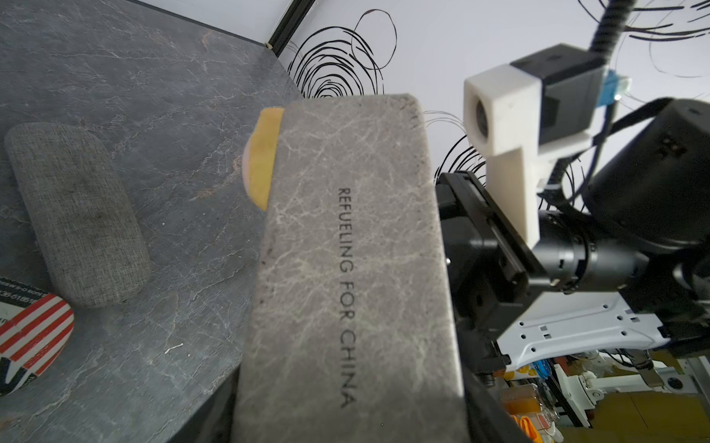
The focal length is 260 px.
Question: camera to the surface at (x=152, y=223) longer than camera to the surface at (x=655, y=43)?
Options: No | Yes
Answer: No

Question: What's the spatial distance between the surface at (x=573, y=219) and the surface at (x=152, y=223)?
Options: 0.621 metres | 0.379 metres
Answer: 0.379 metres

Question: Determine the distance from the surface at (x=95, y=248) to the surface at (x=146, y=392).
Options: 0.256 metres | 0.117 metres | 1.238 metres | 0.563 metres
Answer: 0.117 metres

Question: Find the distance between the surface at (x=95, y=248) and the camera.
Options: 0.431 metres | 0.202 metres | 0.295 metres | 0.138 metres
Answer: 0.202 metres

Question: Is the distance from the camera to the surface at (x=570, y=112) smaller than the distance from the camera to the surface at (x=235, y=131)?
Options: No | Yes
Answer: Yes

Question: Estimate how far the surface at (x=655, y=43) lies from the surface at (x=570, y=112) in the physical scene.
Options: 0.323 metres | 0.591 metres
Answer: 0.591 metres

